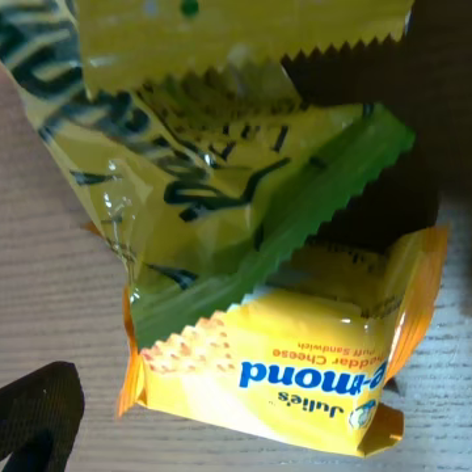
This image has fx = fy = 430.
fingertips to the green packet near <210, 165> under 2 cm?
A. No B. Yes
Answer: A. No
